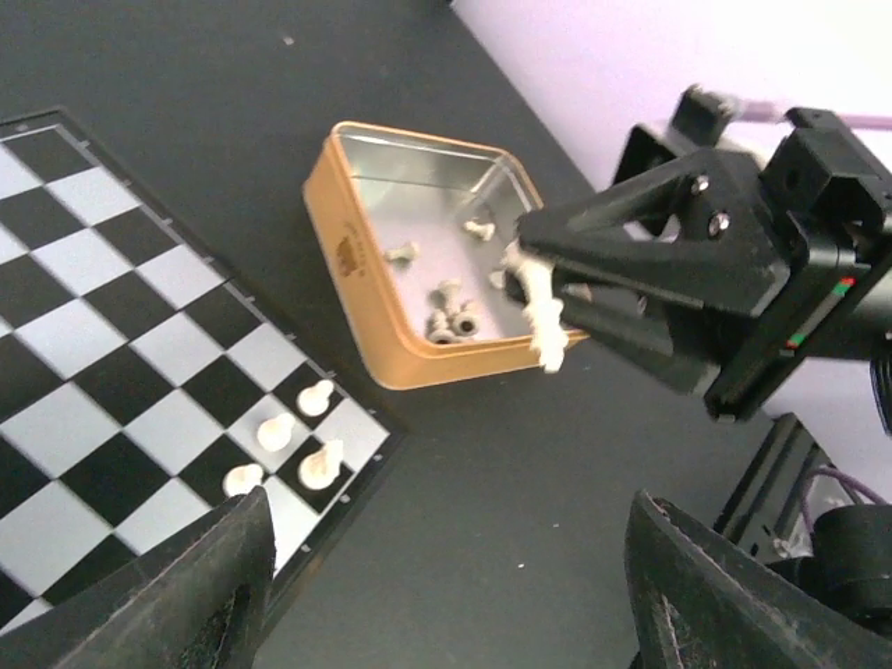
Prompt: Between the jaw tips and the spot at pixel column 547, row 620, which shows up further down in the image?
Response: the spot at pixel column 547, row 620

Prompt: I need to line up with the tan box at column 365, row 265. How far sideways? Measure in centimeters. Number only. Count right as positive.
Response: -5.6

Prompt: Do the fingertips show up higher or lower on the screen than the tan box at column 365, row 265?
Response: lower

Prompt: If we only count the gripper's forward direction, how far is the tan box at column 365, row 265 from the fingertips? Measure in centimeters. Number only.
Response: 25.7

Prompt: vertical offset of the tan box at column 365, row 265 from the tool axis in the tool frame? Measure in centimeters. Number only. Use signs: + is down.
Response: 3.6

